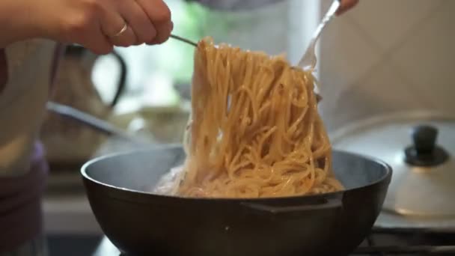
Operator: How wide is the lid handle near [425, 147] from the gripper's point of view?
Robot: Probably around 4.5 centimeters.
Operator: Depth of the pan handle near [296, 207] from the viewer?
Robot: That's 81.8 centimeters.
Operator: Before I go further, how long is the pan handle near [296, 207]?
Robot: That's around 8.4 centimeters.
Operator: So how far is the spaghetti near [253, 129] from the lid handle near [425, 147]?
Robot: Somewhere around 20.9 centimeters.
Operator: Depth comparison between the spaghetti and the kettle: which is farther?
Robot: It's the kettle.
